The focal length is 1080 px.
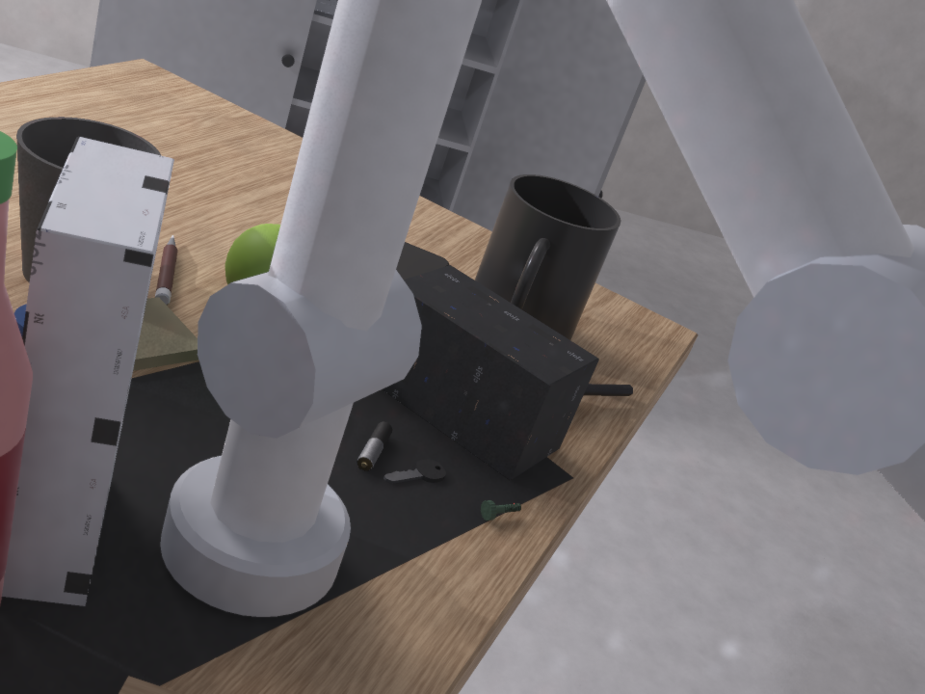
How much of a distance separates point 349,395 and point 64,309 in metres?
0.128

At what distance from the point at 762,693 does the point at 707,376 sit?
3.630 feet

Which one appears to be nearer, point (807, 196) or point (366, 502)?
point (807, 196)

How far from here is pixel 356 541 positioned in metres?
0.603

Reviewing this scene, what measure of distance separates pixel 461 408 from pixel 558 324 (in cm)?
17.1

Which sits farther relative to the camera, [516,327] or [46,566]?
[516,327]

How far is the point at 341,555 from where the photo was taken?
1.802 feet

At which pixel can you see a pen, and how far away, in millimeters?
(167,272), 766 millimeters

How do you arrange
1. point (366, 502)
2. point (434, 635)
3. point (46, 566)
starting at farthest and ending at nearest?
point (366, 502)
point (434, 635)
point (46, 566)

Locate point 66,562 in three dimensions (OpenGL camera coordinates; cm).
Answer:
(-17.9, -9.8, -48.9)

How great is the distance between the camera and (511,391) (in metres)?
0.680

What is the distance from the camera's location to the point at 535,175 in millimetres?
868

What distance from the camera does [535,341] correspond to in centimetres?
70.4

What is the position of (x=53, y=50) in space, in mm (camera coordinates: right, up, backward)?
(-1229, 890, -3246)

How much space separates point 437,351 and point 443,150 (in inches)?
83.59

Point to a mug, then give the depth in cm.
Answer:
[548, 249], 81.1 cm

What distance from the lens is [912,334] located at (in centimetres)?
33.0

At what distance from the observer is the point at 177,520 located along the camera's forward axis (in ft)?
1.726

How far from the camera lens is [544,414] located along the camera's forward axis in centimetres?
68.3
